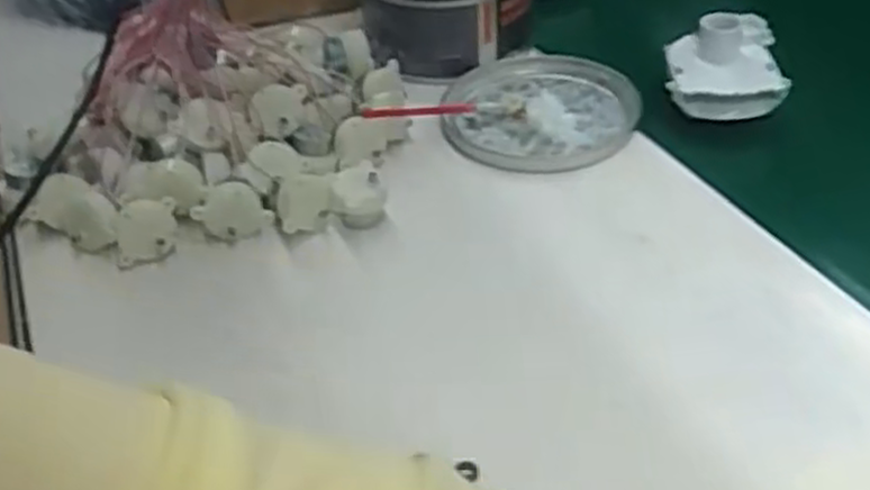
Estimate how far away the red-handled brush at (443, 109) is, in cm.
59.7
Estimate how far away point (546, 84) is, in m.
0.608
